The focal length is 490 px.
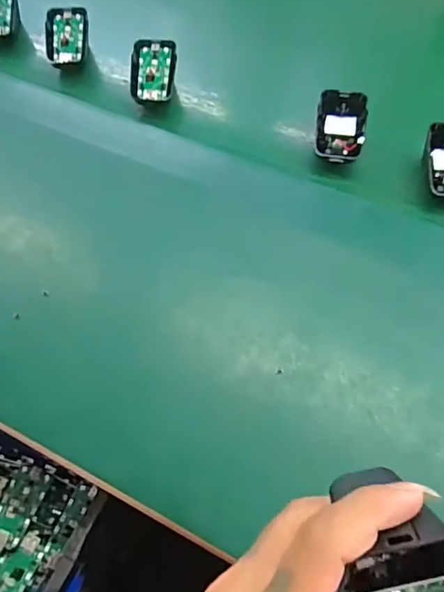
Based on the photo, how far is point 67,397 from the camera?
1.131 ft

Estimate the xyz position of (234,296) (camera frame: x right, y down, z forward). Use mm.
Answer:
(10, 0, 398)

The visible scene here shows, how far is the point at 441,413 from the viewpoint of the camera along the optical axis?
338mm

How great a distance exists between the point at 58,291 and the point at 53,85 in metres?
0.28

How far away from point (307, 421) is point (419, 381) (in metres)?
0.09

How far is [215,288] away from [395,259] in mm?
154

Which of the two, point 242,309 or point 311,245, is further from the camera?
point 311,245

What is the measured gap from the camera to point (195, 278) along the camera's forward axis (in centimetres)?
40.4

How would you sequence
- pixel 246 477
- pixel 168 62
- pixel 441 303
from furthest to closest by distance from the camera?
pixel 168 62
pixel 441 303
pixel 246 477

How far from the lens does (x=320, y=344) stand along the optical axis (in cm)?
36.6

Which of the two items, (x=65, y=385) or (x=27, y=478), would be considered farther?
(x=27, y=478)

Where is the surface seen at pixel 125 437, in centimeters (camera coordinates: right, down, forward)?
(-6.6, 9.7, 33.7)

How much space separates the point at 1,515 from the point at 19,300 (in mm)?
176

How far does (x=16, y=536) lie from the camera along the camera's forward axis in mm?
393

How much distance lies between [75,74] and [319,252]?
1.141 ft

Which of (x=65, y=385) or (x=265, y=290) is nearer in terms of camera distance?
(x=65, y=385)

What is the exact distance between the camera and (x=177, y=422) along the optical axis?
0.34 meters

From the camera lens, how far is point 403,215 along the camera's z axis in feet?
1.44

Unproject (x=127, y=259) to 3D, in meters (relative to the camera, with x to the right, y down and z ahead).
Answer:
(-0.078, -0.031, 0.406)

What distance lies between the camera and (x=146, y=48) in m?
0.50

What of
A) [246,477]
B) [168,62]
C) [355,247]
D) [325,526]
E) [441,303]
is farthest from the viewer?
[168,62]

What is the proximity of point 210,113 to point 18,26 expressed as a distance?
26.7 centimetres

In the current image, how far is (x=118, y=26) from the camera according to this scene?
87.4 centimetres
